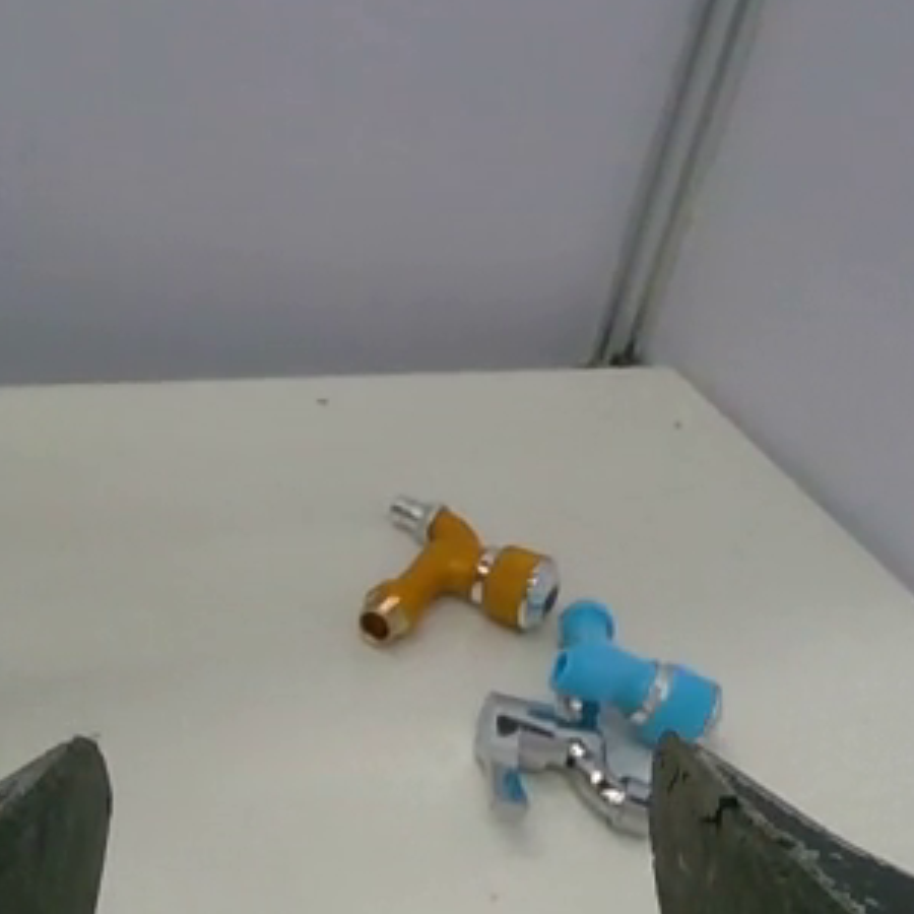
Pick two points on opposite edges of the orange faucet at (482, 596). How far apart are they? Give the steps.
Actual size ≈ 7.4 cm
Opposite edges: (403, 573), (546, 615)
Size in the image = √((546 − 403)² + (615 − 573)²) = 149 px
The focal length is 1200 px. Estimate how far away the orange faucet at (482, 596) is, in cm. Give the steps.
Distance from the camera = focal length × actual size ÷ size in the image = 1200 × 7.4 ÷ 149 = 59.6 cm
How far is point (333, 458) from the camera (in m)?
0.700
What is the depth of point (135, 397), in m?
0.713
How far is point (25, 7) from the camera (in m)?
0.642
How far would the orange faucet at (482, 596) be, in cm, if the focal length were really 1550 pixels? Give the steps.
Distance from the camera = focal length × actual size ÷ size in the image = 1550 × 7.4 ÷ 149 = 77.0 cm
